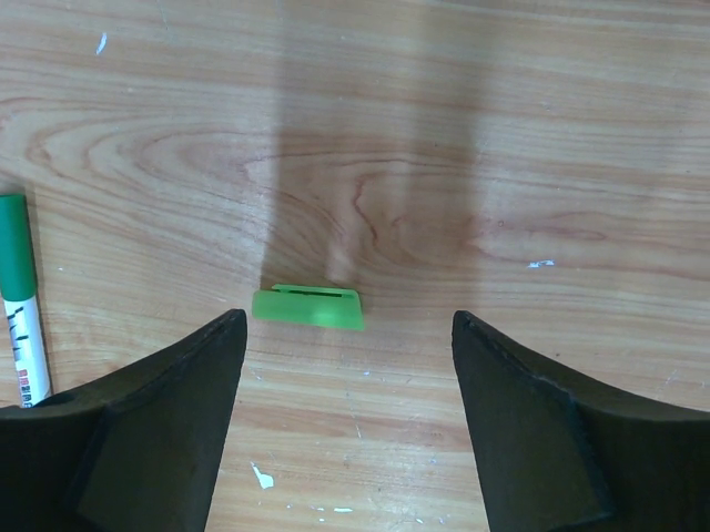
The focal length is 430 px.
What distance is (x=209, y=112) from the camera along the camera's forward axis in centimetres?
14.2

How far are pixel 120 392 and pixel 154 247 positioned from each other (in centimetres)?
9.5

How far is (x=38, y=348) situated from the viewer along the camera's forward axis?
0.577 feet

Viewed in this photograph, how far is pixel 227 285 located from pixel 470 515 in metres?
0.161

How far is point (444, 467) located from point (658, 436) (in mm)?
163

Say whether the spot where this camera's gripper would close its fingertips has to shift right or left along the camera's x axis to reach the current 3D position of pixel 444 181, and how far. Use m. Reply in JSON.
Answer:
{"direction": "right", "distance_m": 0.038}

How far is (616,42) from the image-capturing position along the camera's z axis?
128 millimetres

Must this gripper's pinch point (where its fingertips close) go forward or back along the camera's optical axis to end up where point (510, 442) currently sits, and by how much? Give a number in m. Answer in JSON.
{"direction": "back", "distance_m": 0.053}

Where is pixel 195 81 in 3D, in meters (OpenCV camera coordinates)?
(-0.051, -0.059, 0.139)

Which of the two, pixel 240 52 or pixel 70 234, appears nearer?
pixel 240 52

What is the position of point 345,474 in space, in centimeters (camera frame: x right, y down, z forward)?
(-0.3, 10.0, 20.2)

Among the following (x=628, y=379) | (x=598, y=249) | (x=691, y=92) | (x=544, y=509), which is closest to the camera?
(x=544, y=509)

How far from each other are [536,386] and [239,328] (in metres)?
0.092

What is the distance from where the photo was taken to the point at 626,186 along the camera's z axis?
0.144m

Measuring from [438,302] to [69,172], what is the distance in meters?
0.143

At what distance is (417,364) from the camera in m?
0.176

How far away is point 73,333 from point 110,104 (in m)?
0.097

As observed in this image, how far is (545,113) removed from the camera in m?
0.137

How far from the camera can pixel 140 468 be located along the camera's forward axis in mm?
75

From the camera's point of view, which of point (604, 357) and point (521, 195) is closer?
point (521, 195)

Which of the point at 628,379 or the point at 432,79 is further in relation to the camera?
the point at 628,379

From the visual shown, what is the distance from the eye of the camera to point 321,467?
0.659 ft

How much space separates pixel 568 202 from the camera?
0.483 ft

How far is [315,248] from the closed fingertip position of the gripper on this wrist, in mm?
28

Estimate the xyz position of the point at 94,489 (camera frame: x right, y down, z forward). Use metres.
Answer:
(-0.038, 0.033, 0.063)

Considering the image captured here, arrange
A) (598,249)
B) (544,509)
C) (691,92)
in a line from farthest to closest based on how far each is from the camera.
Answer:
(598,249)
(691,92)
(544,509)

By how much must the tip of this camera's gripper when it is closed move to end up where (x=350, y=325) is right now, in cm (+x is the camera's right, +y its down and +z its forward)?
(0.6, 0.3, 1.1)
